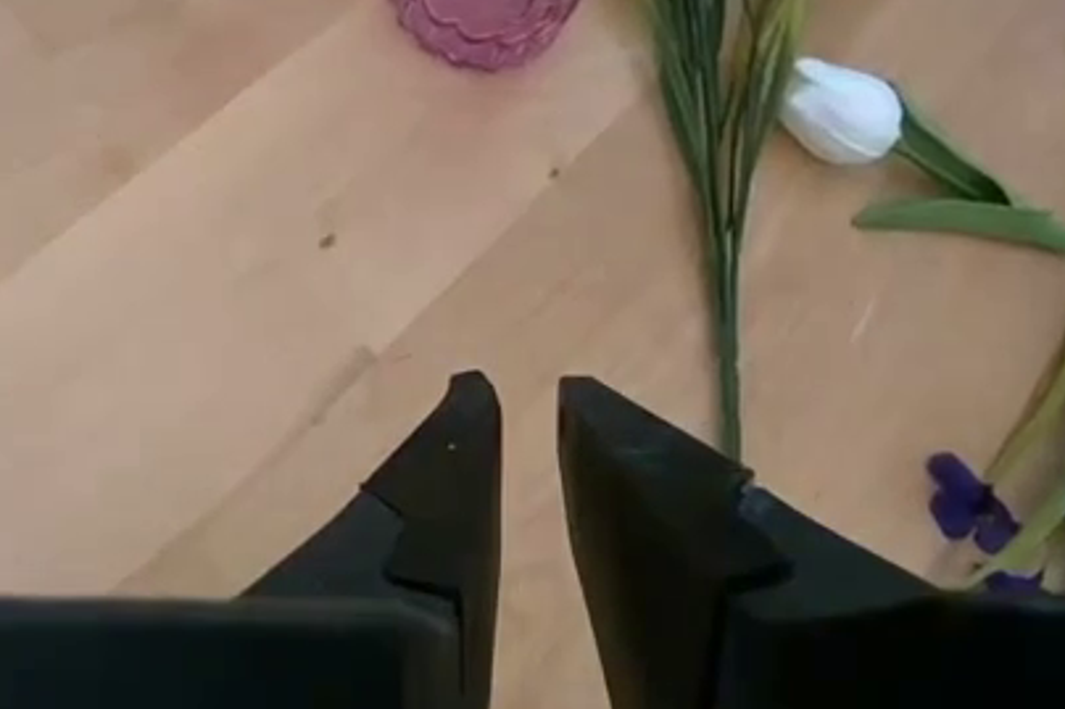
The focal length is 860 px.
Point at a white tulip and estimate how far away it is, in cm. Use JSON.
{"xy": [839, 109], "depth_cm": 30.7}
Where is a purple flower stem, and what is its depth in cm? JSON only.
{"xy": [728, 291], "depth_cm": 29.5}
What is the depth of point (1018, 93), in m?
0.363
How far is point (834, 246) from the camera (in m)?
0.318
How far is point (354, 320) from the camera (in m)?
0.268
